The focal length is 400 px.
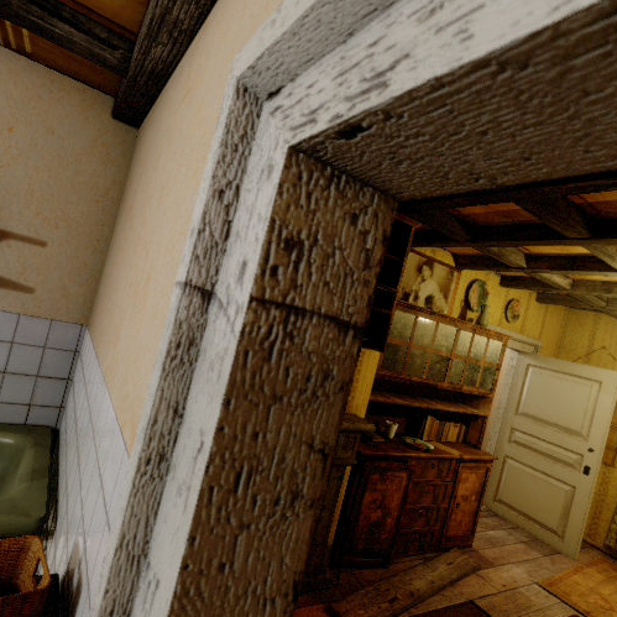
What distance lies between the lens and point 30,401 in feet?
7.94

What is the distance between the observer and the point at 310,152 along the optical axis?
0.56m

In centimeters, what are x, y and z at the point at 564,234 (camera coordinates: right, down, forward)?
(166, -48, 264)

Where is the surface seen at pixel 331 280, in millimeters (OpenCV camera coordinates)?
(36, -45, 625)

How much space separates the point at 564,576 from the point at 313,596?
9.35 feet

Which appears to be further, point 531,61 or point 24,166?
point 24,166

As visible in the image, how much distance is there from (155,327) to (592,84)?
0.94m

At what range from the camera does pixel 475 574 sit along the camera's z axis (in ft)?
12.0

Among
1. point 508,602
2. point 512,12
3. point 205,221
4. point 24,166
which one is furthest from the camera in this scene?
point 508,602

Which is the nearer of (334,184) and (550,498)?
(334,184)

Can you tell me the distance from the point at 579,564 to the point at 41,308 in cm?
568

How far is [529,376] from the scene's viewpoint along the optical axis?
5.19 meters

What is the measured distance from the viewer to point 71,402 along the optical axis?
2.32 metres

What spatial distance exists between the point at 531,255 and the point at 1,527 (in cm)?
415

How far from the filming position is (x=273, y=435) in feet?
1.98

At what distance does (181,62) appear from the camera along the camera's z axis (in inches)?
63.9

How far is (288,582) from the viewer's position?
0.65 m

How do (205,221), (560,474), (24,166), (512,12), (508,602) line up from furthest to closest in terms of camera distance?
(560,474) > (508,602) > (24,166) > (205,221) > (512,12)

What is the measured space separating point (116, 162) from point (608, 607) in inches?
216

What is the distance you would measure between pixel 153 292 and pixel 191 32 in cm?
104

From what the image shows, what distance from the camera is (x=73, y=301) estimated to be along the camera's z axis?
248cm

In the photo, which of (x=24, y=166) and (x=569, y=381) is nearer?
(x=24, y=166)

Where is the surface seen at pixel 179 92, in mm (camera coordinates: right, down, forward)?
(-492, -825, 1480)
